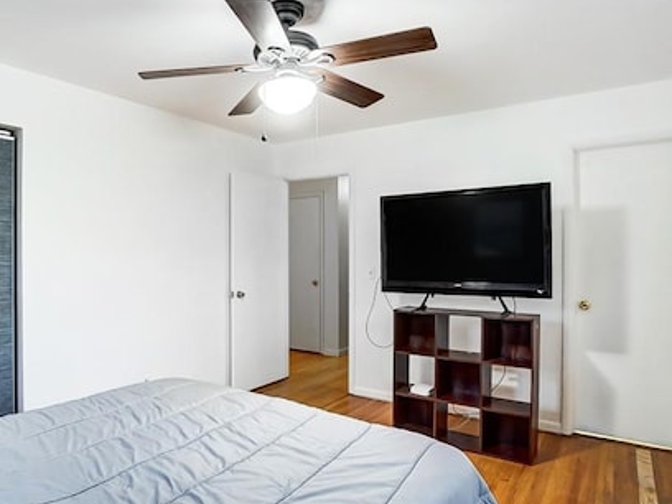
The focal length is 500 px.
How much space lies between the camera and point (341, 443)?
1643 mm

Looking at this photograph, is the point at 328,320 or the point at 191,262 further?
the point at 328,320

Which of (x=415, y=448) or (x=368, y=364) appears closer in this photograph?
(x=415, y=448)

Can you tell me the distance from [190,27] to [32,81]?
1.24 meters

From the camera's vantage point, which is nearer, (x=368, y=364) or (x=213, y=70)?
(x=213, y=70)

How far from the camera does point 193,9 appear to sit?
213 centimetres

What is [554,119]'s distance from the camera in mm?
3624

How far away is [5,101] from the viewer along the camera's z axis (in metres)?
2.66

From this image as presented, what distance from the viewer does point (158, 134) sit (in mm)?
3615

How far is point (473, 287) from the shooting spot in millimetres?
3412

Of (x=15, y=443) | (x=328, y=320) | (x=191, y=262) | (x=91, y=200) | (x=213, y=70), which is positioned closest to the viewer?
(x=15, y=443)

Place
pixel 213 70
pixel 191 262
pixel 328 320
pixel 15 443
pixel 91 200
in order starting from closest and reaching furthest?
pixel 15 443
pixel 213 70
pixel 91 200
pixel 191 262
pixel 328 320

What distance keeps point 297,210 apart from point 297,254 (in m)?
0.58

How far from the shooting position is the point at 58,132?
116 inches

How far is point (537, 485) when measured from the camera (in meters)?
2.85

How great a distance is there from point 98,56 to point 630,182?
3.37 metres

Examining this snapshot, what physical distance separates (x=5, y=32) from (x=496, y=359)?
10.8 feet

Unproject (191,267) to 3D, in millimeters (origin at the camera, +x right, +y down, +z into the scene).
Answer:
(-1167, 128, 3897)

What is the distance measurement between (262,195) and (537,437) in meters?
2.89

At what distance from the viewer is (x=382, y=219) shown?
370 centimetres

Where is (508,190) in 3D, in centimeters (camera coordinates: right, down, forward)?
(106, -39, 331)

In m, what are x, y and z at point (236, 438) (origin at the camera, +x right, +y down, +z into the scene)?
(-0.34, 0.63, 1.64)

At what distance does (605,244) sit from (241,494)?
3.13 m
